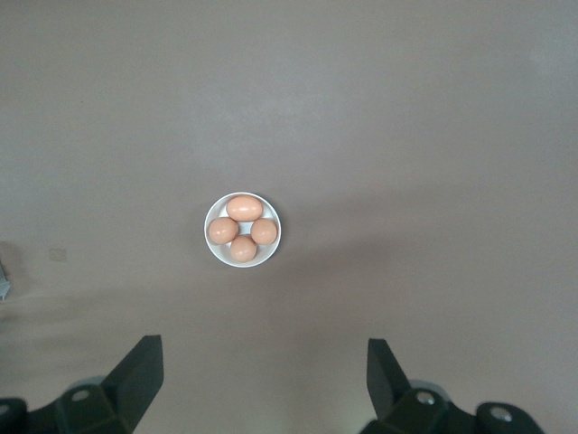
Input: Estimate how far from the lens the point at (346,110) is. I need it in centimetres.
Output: Measured from the camera, the point at (346,110) is 55.7 cm away.
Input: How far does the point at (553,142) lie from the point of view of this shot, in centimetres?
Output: The point at (553,142) appears at a camera distance of 56.3 cm.
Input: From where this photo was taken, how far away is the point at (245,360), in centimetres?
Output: As far as I can tell, the point at (245,360) is 63.2 cm from the camera.
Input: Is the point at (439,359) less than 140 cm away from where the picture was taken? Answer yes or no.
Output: Yes.
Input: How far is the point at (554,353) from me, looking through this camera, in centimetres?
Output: Seen from the camera, the point at (554,353) lies at a depth of 61.8 cm.
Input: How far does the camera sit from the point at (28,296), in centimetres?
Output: In camera coordinates, the point at (28,296) has a depth of 61.2 cm.
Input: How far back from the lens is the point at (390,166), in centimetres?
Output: From the viewpoint of this photo, the point at (390,166) is 57.2 cm away.
